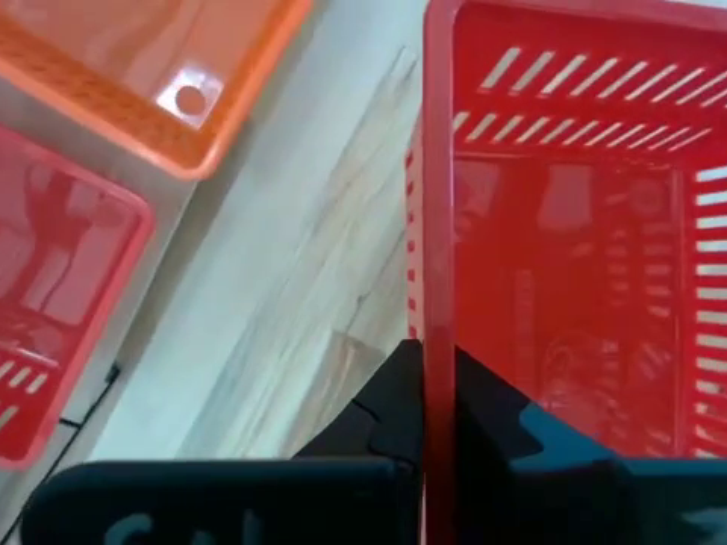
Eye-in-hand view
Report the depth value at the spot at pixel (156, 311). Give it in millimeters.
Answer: 281 millimeters
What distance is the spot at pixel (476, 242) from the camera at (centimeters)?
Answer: 16.3 centimeters
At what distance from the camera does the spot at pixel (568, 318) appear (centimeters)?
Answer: 16.7 centimeters
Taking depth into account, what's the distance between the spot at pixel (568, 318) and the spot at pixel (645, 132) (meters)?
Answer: 0.064 meters
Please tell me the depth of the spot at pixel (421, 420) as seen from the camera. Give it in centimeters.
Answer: 7.0 centimeters
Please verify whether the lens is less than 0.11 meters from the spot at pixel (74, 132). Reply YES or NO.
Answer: NO
